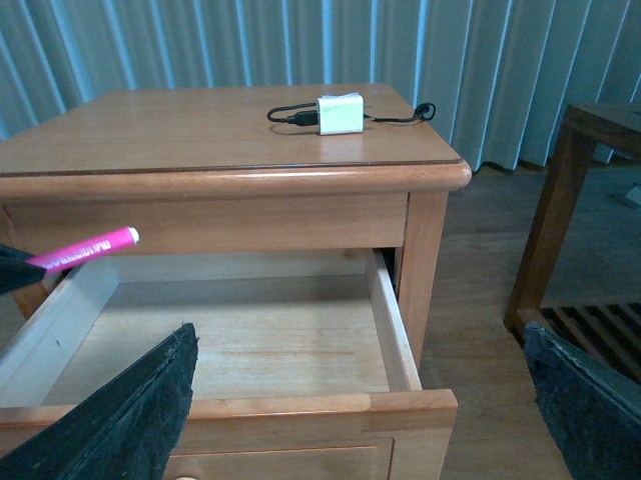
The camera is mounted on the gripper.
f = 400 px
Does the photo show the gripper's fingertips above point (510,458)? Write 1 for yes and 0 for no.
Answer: 1.
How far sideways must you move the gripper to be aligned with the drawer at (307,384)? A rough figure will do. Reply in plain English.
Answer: Relative to the jaws, the side-to-side position of the drawer at (307,384) is 2 cm left.
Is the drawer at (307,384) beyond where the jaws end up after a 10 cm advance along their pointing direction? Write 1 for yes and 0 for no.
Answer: 1
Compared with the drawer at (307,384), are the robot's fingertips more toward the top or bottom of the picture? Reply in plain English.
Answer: The robot's fingertips are nearer the top of the picture than the drawer at (307,384).
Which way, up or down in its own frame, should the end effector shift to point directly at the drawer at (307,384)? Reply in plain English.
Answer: To aim directly at the drawer at (307,384), the end effector must shift, in its own frame, down.
